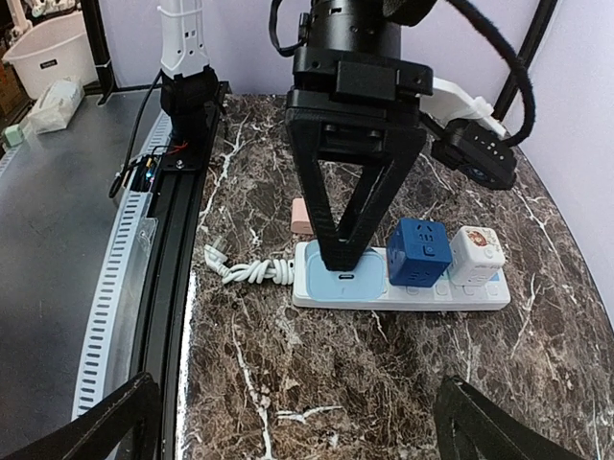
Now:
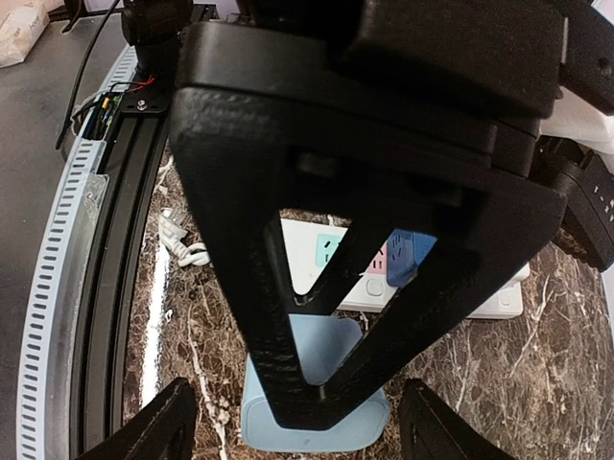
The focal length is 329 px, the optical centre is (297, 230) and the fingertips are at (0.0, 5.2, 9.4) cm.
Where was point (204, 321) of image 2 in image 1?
[246, 325]
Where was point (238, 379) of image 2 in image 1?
[276, 369]
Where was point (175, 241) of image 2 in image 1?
[219, 263]
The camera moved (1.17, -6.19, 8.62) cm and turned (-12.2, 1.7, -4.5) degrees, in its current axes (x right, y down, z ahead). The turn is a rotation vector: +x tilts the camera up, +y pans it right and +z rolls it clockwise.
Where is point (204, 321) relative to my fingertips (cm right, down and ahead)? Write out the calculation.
Match in image 1: (246, 325)
Lens distortion: small
Corrected for the turn = (246, 325) rotated by (12.2, -1.7, 4.5) degrees = (234, 248)
Disparity in y = 248 - 321 = -73 px
Pixels from centre = 248 - 230 = 18 px
Depth = (focal length * move down - pixels from centre * move ahead) / disparity = (329 * (-6.19) - 18 * 8.62) / (-73) = (-2036.51 - 155.16) / (-73) = -2191.67 / (-73) = 30.0 cm
Right of the camera ~ -9.0 cm
Down from the camera ~ 8.7 cm
Offset = (right, down, depth) - fingertips = (-9.0, 8.7, 30.0) - (0.0, 5.2, 9.4) = (-9.0, 3.5, 20.6) cm
If I closed now, would that point be between the fingertips? no
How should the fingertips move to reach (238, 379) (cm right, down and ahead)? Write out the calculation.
Match in image 1: (276, 369)
Lens distortion: significant, but it mostly cancels in the depth
Corrected for the turn = (276, 369) rotated by (12.2, -1.7, 4.5) degrees = (260, 290)
Disparity in y = 290 - 379 = -89 px
Pixels from centre = 290 - 230 = 60 px
Depth = (focal length * move down - pixels from centre * move ahead) / disparity = (329 * (-6.19) - 60 * 8.62) / (-89) = (-2036.51 - 517.2) / (-89) = -2553.71 / (-89) = 28.7 cm
Right of the camera ~ -5.7 cm
Down from the camera ~ 14.1 cm
Offset = (right, down, depth) - fingertips = (-5.7, 14.1, 28.7) - (0.0, 5.2, 9.4) = (-5.7, 8.9, 19.3) cm
If I closed now, would that point be between the fingertips? no
